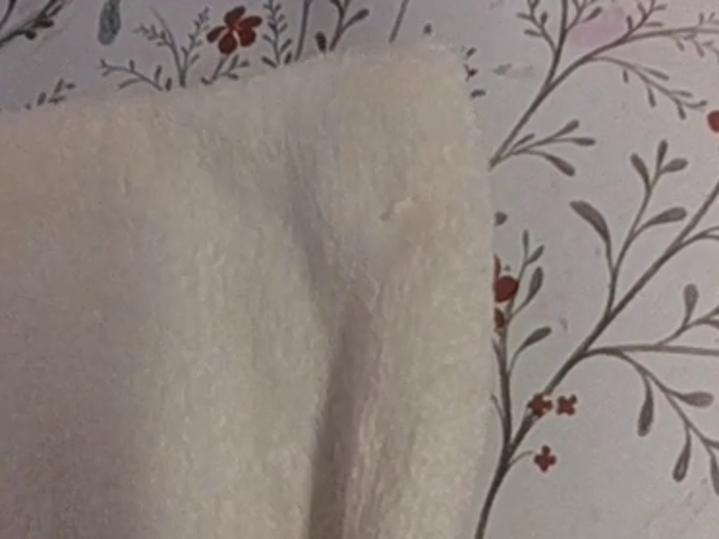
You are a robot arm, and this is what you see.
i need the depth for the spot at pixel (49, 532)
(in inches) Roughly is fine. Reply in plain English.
The camera sees the spot at pixel (49, 532) at a depth of 4 in.

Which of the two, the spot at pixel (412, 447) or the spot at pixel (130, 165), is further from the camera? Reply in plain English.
Of the two, the spot at pixel (412, 447) and the spot at pixel (130, 165), the farther is the spot at pixel (130, 165).

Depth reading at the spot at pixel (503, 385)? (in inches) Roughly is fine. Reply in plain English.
The distance from the camera to the spot at pixel (503, 385) is 5 in.

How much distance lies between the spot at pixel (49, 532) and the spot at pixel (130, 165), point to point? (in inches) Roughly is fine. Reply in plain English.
The real-world distance between the spot at pixel (49, 532) and the spot at pixel (130, 165) is approximately 3 in.

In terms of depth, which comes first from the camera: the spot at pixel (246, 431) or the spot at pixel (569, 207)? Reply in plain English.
Between the spot at pixel (246, 431) and the spot at pixel (569, 207), the lens is nearest to the spot at pixel (246, 431).

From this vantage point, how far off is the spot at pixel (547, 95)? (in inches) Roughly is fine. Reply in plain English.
The camera is separated from the spot at pixel (547, 95) by 5 in.

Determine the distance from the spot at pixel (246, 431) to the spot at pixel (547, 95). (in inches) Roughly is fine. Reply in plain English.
The 3D distance between the spot at pixel (246, 431) and the spot at pixel (547, 95) comes to 4 in.

